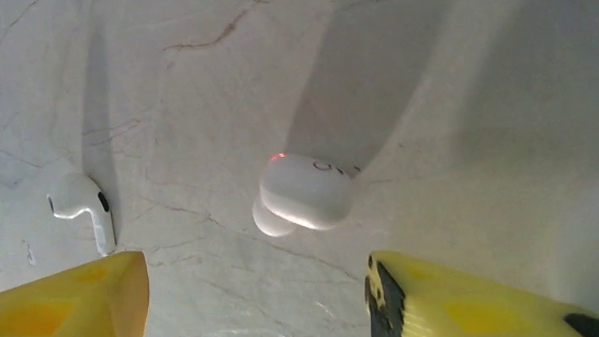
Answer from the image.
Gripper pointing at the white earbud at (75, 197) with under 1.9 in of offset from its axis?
No
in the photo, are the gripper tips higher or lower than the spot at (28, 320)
Higher
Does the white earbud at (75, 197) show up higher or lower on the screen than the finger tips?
Higher
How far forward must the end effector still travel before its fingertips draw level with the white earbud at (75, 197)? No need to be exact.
2 in
